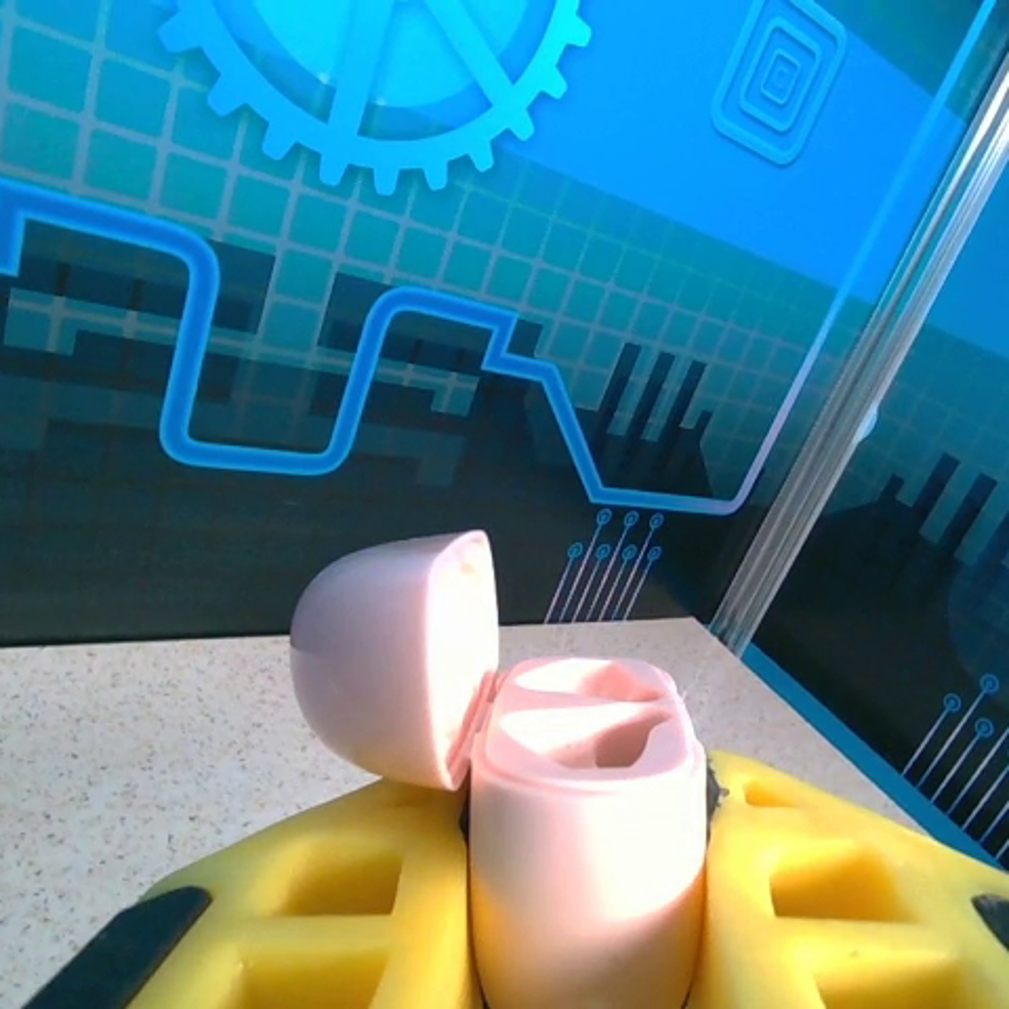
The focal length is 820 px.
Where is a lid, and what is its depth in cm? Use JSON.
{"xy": [396, 635], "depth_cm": 6.7}
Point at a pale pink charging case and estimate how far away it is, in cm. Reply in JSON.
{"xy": [583, 751], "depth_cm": 7.3}
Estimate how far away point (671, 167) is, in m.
0.644
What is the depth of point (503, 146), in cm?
56.1
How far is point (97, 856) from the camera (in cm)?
42.8
